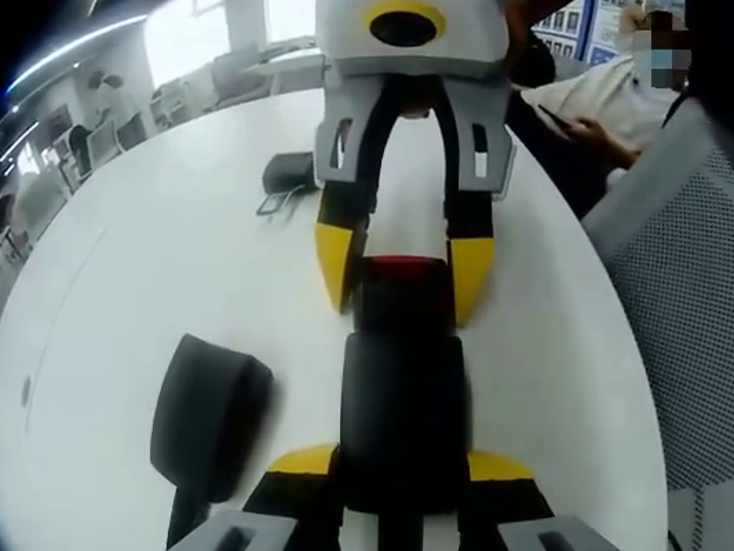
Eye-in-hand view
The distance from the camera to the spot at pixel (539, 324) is 15.2 centimetres.
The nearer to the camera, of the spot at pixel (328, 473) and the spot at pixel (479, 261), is the spot at pixel (328, 473).
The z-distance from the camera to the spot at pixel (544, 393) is 12.3 centimetres.
